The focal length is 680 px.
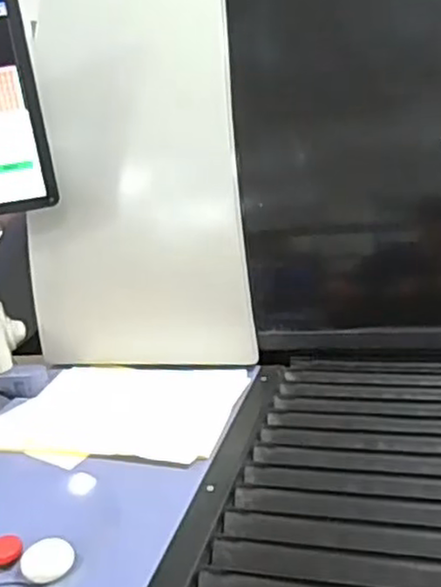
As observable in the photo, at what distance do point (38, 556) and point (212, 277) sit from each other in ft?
1.56

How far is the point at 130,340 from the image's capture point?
1.08m

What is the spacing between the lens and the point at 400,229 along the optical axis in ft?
6.15

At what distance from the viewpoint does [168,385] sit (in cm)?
102.5

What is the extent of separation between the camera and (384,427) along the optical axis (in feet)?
2.88

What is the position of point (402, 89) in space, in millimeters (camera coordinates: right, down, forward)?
(475, -534, 1751)

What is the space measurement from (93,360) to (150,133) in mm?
372

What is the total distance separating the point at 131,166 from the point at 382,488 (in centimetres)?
59.8

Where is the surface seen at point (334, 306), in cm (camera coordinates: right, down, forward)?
(33.1, 3.8, 197.4)

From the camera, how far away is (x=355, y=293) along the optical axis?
1.96m

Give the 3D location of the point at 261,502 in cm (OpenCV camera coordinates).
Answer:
(4.4, 22.9, 75.1)

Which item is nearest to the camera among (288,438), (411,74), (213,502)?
(213,502)

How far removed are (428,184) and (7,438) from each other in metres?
1.31

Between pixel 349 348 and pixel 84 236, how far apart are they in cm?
45.3

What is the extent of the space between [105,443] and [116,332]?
0.24 m

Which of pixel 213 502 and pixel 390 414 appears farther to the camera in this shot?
pixel 390 414

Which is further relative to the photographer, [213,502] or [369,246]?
[369,246]

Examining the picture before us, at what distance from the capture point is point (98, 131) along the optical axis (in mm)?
1052

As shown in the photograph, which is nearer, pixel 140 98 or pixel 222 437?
pixel 222 437

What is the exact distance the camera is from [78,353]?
1097mm

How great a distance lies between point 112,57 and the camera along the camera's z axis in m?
1.04

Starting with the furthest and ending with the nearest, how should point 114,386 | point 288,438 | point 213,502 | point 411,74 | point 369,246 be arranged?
point 369,246
point 411,74
point 114,386
point 288,438
point 213,502

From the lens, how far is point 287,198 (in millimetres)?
1996
